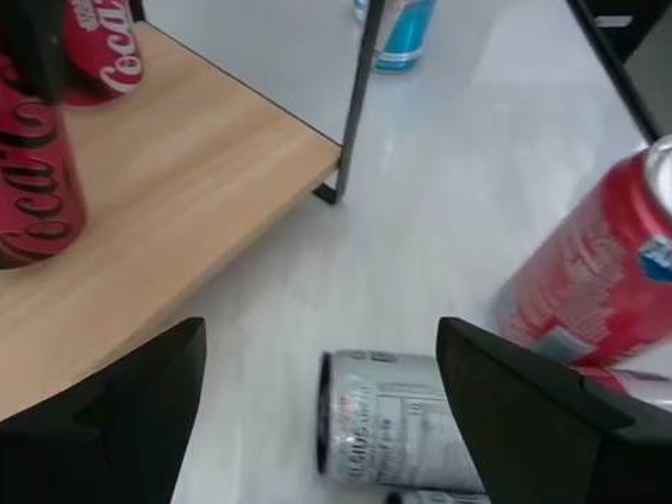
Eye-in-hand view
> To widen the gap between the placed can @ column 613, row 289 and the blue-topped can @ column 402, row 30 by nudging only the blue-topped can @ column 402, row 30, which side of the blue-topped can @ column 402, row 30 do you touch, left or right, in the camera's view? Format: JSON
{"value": "right"}
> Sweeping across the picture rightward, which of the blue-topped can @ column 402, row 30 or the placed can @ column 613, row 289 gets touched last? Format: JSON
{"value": "the placed can"}
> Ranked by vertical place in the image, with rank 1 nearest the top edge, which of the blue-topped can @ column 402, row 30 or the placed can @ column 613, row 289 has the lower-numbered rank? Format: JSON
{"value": "the blue-topped can"}
